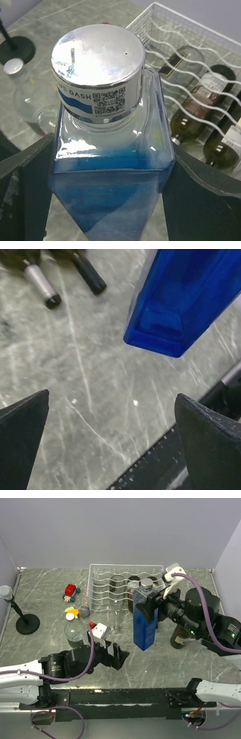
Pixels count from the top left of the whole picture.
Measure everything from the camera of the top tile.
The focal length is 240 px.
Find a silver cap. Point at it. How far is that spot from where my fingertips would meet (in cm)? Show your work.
Where the fingertips would meet: at (107, 137), depth ≈ 14.9 cm
Silver cap: at (98, 59), depth ≈ 8.1 cm
Ahead = object depth - fingertip depth = 8.1 - 14.9 = -6.8 cm
Right of the fingertips ≈ -0.1 cm
Down from the fingertips ≈ -3.5 cm
Straight-line distance = √(ahead² + right² + down²) = √((-6.8)² + (-0.1)² + (-3.5)²) = 7.6 cm
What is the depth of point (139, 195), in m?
0.114
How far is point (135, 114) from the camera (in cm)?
10.7
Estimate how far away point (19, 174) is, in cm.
8.7
